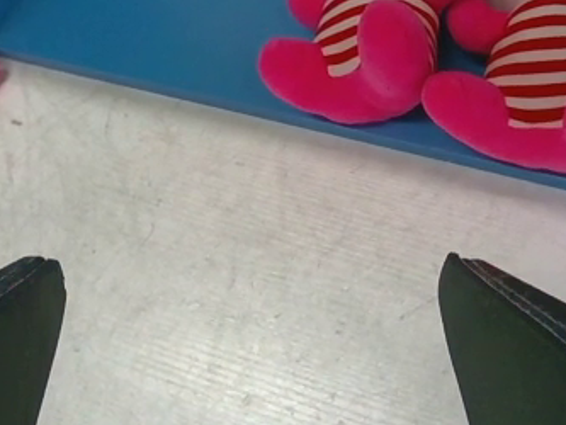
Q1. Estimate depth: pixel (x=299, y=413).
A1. ~36.7 cm

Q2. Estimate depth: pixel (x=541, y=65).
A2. ~34.5 cm

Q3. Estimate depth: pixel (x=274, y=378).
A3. ~37.8 cm

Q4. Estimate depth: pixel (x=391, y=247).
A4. ~39.9 cm

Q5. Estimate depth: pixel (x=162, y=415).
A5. ~38.0 cm

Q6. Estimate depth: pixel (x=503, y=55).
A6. ~36.2 cm

